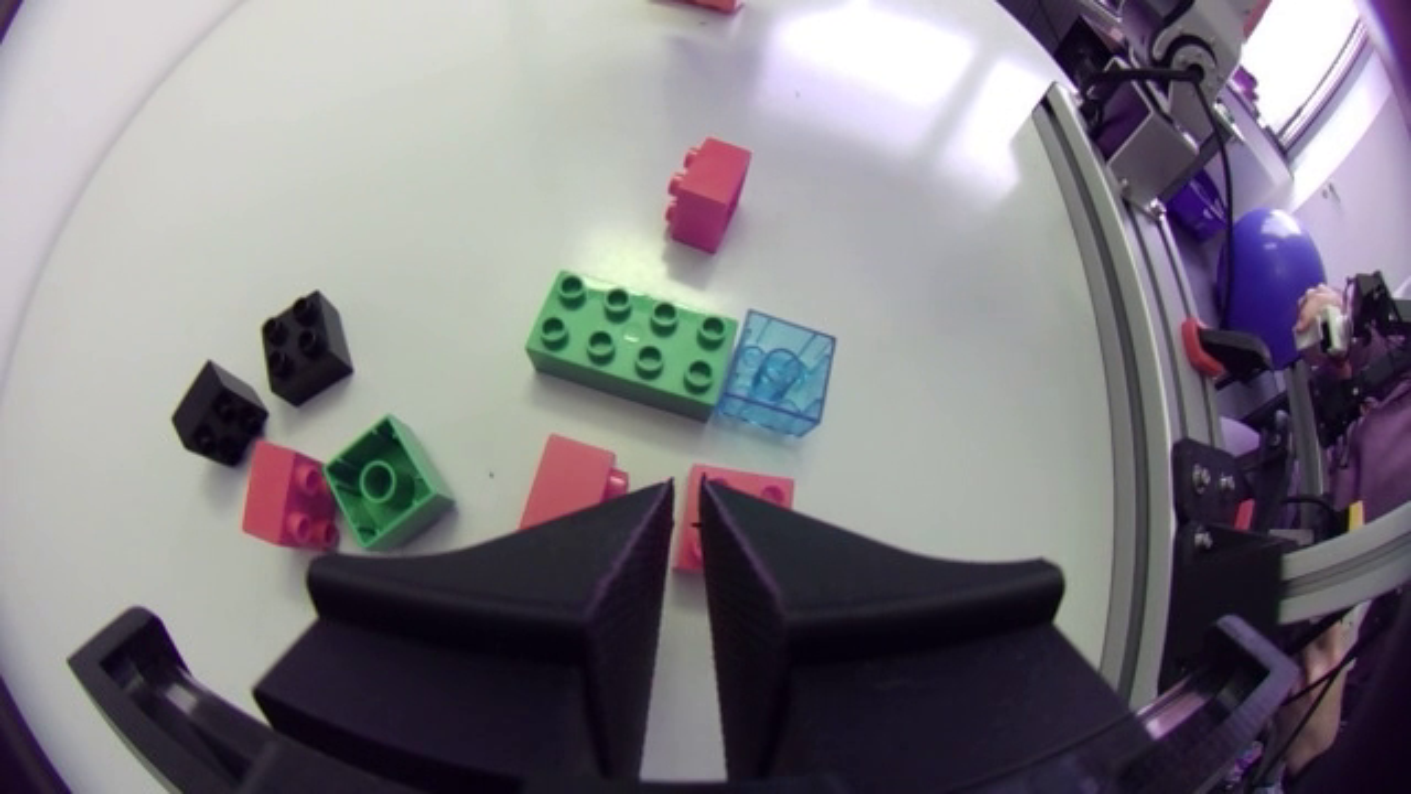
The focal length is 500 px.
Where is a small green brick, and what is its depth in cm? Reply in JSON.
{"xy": [620, 340], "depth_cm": 15.8}
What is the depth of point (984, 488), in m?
0.169
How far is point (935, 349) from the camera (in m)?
0.190
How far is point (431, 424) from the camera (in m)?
0.159
